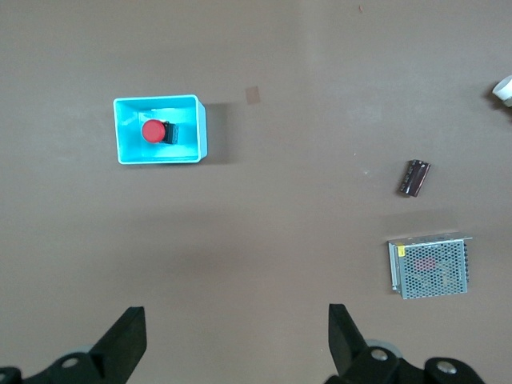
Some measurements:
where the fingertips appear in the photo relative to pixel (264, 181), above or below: below
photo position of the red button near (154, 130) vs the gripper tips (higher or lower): higher
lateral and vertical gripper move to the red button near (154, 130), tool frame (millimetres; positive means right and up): [-159, 138]
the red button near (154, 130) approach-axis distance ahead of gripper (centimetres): 34.8
